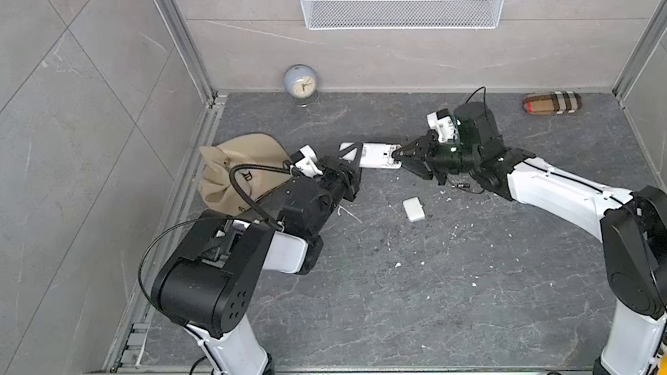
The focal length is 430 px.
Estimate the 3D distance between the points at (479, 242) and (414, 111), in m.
0.40
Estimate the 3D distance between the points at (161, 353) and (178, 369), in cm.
4.4
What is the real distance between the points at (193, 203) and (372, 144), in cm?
46.8
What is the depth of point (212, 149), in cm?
101.7
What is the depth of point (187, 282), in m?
0.48
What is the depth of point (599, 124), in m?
1.17
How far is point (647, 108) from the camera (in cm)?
117.8
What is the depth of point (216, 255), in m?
0.55
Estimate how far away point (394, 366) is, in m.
0.80
